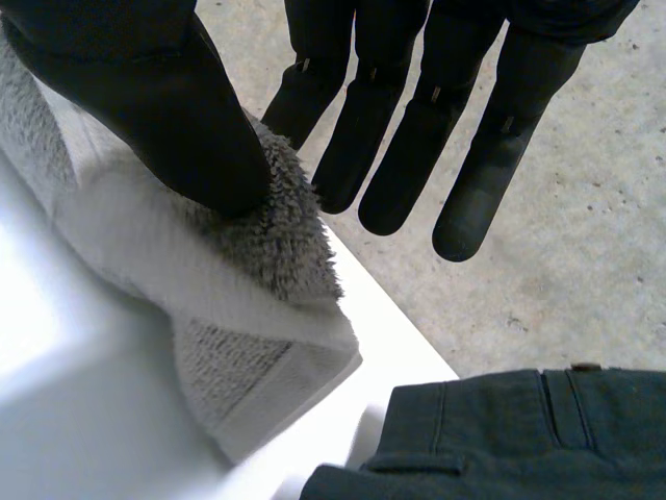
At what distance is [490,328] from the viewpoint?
0.541 metres

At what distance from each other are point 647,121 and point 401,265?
32.3 cm

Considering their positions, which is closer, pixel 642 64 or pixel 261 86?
pixel 642 64

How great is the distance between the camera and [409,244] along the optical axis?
56.7 cm

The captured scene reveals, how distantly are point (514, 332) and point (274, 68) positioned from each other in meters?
0.497

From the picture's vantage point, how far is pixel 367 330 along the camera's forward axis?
49.6cm

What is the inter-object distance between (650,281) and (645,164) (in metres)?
0.132

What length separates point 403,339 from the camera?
53.5 cm

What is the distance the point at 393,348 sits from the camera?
51.1 centimetres

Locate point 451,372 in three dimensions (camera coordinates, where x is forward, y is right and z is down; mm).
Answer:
(567, 169, 174)

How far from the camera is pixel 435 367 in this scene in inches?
21.57

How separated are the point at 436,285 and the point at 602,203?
21.8 centimetres

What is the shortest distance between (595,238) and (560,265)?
0.049 metres

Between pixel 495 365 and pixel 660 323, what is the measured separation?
0.189 meters

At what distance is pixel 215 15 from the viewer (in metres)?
0.618

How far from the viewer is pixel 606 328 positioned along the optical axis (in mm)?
485

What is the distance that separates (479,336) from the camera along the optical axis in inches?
21.59

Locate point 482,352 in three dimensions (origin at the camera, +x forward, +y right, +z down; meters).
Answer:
(0.550, 0.206, 0.143)

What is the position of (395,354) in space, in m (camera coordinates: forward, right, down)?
(0.503, 0.082, 0.132)
